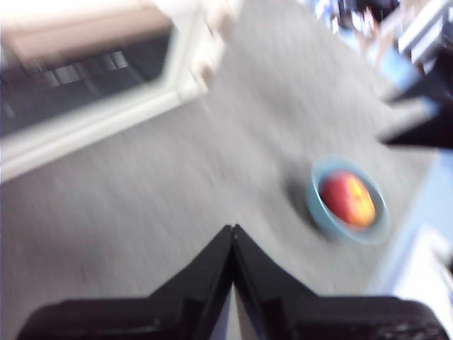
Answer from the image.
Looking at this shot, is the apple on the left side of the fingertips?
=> no
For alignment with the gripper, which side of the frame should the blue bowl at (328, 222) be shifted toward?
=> left
